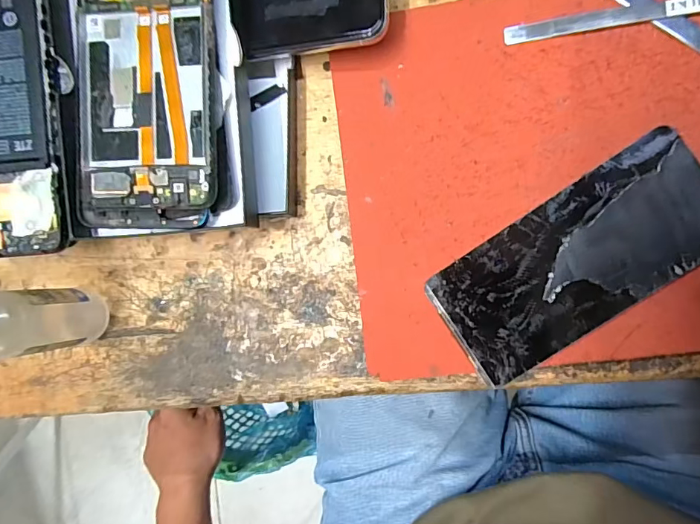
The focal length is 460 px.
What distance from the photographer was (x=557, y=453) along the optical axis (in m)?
0.394

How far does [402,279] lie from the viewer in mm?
252

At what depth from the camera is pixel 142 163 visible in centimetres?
25.3

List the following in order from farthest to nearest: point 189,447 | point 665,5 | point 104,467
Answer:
point 104,467
point 189,447
point 665,5

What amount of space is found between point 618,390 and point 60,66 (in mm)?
485

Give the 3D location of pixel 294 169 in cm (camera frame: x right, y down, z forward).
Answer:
(-3.1, -5.4, 27.3)

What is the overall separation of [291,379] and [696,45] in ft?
0.931

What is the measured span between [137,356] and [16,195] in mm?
107

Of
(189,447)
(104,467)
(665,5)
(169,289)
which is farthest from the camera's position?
(104,467)

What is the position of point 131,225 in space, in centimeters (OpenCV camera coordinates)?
(-11.7, -1.9, 26.7)

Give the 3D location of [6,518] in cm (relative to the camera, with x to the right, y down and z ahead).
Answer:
(-77.6, 59.0, 112.7)

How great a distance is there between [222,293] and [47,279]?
11.4 cm

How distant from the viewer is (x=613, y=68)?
229mm

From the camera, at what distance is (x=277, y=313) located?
27.6cm

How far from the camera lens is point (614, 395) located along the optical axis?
1.312 feet

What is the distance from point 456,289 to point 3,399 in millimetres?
289

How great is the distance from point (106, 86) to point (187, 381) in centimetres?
16.8

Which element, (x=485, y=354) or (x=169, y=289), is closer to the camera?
(x=485, y=354)

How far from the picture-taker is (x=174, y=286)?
0.289 metres

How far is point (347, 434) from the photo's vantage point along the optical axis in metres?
0.382

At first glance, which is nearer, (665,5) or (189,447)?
(665,5)

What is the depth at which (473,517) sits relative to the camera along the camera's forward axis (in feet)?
1.082

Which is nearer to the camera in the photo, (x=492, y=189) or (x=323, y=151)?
(x=492, y=189)
